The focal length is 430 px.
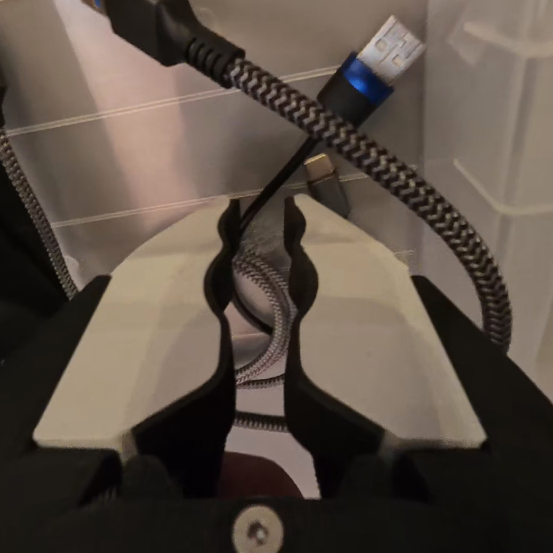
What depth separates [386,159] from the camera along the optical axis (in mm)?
87

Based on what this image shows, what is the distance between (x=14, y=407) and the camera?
68 mm

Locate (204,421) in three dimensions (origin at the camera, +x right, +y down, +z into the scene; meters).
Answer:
(-0.012, 0.023, 0.072)

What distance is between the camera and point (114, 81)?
11.7 centimetres

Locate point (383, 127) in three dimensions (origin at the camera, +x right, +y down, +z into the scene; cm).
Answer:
(3.2, -4.5, 12.7)

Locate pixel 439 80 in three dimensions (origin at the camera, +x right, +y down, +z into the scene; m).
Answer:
(0.042, -0.051, 0.109)

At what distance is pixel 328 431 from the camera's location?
0.235 ft

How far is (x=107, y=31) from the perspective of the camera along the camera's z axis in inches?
4.29

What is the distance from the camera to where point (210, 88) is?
0.119m

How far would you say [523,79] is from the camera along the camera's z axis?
7.5 cm

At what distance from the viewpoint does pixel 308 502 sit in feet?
0.179

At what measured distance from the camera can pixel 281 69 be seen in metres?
0.116
